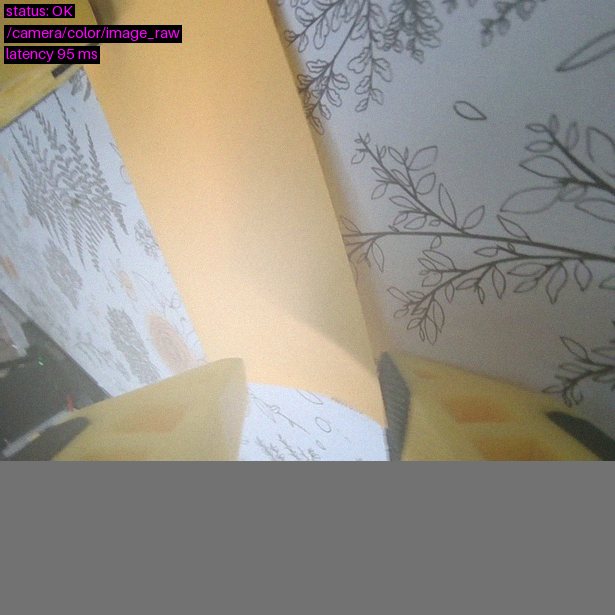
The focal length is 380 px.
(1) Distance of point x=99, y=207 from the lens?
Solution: about 17.9 centimetres
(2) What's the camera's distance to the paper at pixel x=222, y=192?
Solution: about 11.1 centimetres
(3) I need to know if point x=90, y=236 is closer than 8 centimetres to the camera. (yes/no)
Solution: no
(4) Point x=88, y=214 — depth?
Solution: about 19.3 centimetres
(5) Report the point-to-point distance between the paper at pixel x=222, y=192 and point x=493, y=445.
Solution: about 8.8 centimetres
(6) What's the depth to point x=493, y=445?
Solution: about 5.8 centimetres
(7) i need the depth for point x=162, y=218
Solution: about 14.0 centimetres
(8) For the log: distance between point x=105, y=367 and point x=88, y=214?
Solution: about 15.8 centimetres
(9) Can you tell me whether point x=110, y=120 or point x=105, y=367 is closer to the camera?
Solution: point x=110, y=120
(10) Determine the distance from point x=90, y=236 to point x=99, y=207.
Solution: about 3.2 centimetres
